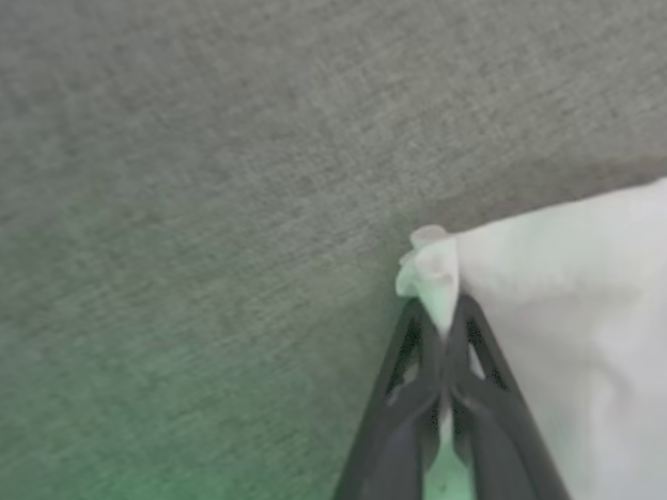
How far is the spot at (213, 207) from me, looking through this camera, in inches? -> 4.2 in
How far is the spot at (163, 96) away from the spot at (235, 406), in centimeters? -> 6.0 cm
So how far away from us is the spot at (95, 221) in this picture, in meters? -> 0.105 m
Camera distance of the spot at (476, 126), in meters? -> 0.113 m
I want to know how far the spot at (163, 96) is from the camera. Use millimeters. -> 106 mm
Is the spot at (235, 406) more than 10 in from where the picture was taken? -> no
